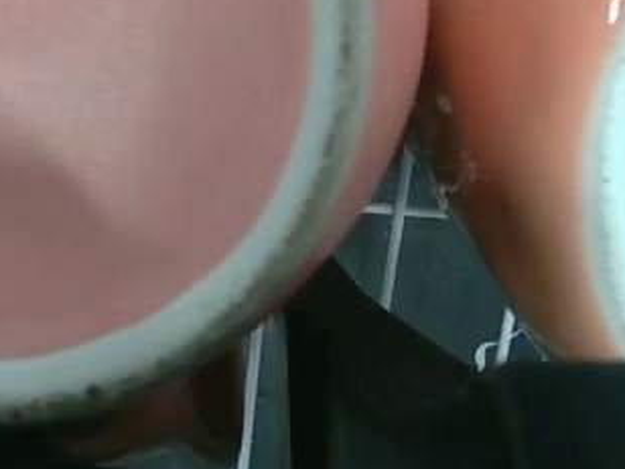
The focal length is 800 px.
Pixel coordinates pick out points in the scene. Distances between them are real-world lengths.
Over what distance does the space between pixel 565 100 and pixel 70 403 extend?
0.048m

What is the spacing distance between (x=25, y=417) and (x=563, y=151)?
49 mm

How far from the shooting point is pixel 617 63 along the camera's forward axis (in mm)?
66

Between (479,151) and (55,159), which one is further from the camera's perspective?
(479,151)

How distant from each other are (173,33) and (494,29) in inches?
1.53

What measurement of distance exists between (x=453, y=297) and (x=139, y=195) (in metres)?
0.171

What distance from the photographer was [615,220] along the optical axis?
0.070 m

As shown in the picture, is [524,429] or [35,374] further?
[35,374]

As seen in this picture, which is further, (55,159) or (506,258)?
(506,258)

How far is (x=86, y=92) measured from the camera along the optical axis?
0.054 meters

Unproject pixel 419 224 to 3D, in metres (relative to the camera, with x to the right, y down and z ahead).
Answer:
(0.028, -0.003, 0.212)

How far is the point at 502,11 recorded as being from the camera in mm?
79

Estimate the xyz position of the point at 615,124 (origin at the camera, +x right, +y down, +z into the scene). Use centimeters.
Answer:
(2.5, -0.9, 6.7)

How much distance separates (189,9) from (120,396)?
0.097ft

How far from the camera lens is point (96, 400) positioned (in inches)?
2.39

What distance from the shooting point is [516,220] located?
3.14 inches

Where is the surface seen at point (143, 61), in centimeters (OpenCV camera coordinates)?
(-1.2, -1.2, 5.4)

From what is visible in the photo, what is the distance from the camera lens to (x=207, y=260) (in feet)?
0.192

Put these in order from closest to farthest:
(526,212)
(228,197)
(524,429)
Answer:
(524,429), (228,197), (526,212)

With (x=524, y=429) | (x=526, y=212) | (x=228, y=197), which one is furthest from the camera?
(x=526, y=212)

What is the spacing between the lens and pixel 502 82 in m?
0.078

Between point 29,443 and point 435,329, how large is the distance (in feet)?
0.547

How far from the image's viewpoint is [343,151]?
0.058 meters
